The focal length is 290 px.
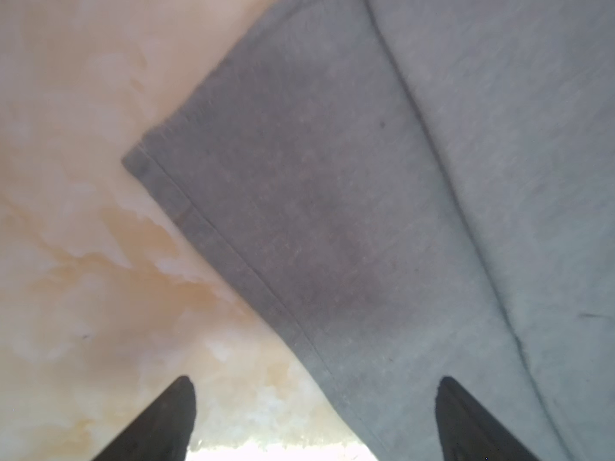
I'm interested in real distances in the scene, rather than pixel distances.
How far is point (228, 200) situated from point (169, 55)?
0.055 metres

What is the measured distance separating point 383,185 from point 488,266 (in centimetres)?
6.0

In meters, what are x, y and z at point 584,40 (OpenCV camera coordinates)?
(0.134, -0.086, 0.137)

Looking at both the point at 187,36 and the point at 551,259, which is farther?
the point at 551,259

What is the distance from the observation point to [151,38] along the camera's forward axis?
0.357 ft

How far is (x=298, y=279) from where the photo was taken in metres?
0.122

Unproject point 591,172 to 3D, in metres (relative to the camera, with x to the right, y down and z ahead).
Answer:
(0.134, -0.026, 0.134)

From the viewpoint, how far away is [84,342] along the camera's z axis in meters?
0.108

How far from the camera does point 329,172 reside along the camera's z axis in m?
0.121

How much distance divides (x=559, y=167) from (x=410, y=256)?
0.080 m

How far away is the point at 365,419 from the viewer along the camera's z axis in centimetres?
13.1

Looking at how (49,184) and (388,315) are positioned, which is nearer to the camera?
(49,184)

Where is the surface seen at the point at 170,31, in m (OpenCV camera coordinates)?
(-0.051, -0.070, 0.110)

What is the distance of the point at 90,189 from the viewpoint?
10.6cm

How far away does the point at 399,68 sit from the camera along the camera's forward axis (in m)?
0.124

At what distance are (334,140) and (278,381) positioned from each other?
0.098m

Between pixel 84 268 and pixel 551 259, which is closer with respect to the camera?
pixel 84 268

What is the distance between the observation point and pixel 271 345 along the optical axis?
122mm

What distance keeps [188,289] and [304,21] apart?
0.111 meters

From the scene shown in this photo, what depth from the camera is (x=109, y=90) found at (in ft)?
0.350

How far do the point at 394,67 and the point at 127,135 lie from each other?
4.33 inches
